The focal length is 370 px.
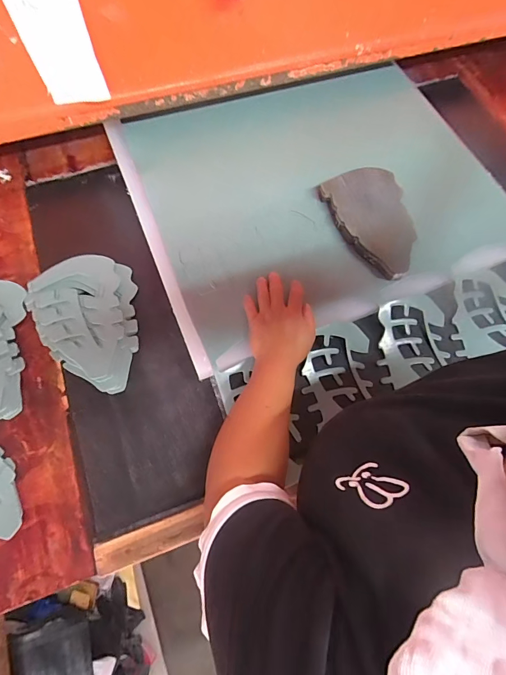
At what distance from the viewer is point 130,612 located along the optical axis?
102.3 cm

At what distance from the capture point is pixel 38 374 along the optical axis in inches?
20.63

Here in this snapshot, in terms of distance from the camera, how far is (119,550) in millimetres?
427

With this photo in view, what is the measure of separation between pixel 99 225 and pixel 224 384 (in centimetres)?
34.6

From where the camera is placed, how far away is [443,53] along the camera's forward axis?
2.448 feet

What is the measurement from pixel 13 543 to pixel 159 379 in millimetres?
256

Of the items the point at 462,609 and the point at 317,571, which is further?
the point at 317,571

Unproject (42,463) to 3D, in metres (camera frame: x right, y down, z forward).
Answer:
(-0.272, 0.162, 0.482)

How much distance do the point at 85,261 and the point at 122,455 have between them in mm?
296

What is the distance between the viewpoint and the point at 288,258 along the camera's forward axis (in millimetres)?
587

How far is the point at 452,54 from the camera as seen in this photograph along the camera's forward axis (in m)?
0.748

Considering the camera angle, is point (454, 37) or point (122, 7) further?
point (454, 37)

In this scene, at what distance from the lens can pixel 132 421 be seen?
0.497 m

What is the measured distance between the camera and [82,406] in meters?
0.508

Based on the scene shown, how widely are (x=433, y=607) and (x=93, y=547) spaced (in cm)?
42.2

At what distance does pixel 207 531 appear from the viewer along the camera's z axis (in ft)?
0.908

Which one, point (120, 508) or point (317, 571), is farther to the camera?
point (120, 508)

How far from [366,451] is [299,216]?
451mm

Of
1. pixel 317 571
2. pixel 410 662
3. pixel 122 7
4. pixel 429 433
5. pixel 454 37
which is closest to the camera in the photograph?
pixel 410 662

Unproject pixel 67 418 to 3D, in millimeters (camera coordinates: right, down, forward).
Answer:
(-251, 110, 504)

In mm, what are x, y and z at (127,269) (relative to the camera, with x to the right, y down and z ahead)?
(-194, -105, 578)

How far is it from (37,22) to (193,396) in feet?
1.755

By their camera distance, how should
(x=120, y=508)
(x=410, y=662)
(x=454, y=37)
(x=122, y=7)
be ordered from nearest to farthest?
1. (x=410, y=662)
2. (x=120, y=508)
3. (x=122, y=7)
4. (x=454, y=37)
